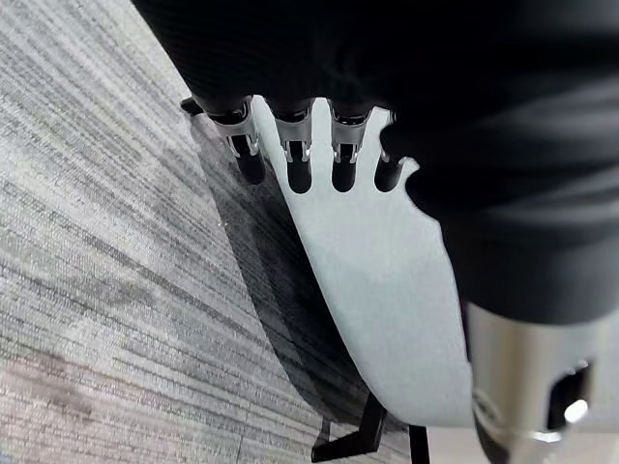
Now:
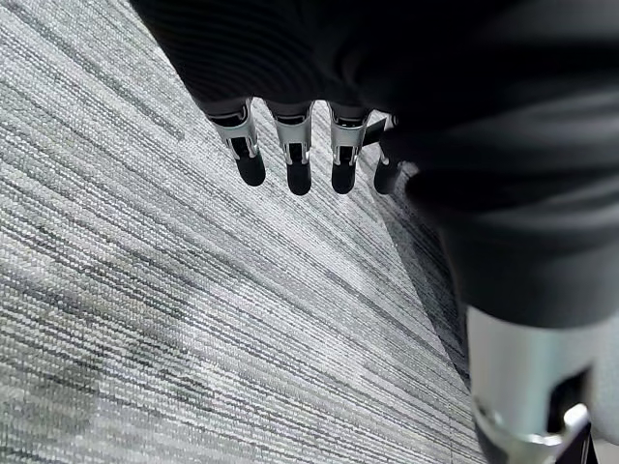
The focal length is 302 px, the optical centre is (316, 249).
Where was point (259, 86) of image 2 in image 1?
on the gripper
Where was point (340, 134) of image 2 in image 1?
moved
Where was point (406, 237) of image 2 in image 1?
[245, 218]
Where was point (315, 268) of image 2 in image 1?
[73, 227]
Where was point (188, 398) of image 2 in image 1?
out of view
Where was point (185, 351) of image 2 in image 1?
out of view
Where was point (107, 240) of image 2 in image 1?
out of view
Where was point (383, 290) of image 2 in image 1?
[188, 266]
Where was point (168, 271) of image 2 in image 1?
out of view
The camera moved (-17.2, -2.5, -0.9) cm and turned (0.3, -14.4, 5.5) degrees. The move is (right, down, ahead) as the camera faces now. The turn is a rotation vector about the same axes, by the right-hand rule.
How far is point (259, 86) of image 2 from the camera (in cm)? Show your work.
In image 1: it moves with the camera, so can't triangulate
Estimated depth ≈ 8.2 cm
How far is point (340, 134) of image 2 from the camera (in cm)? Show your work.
In image 1: it moved, so can't triangulate
Estimated depth ≈ 14.6 cm
